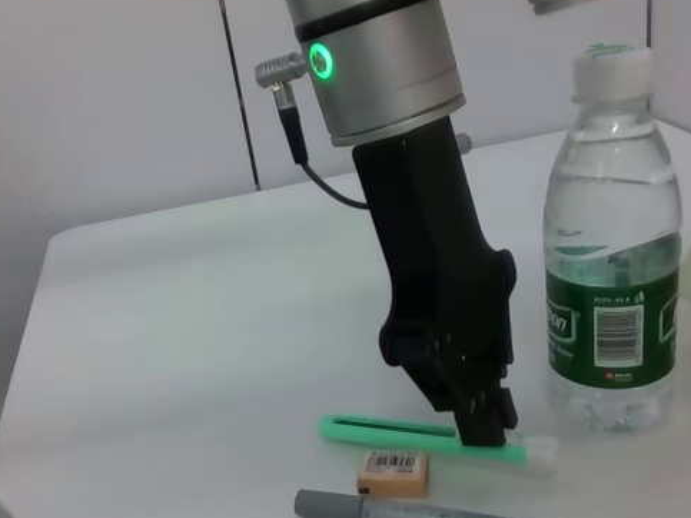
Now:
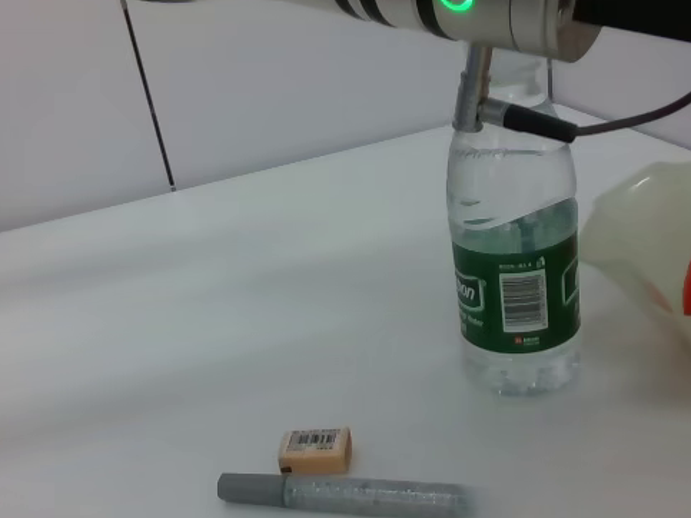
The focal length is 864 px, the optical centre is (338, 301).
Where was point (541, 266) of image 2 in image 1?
[639, 302]
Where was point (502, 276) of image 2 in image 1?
[598, 309]
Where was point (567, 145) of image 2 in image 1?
[675, 178]
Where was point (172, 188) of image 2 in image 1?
[257, 187]
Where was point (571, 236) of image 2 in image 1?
[673, 272]
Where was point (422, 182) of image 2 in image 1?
[509, 196]
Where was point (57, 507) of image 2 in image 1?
[137, 509]
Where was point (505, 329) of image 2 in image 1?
[596, 363]
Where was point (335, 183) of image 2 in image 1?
hidden
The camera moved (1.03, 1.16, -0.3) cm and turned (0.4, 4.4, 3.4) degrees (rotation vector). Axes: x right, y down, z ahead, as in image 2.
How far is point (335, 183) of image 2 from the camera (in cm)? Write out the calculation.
Same point in image 1: hidden, so can't triangulate
Depth ~ 77.9 cm
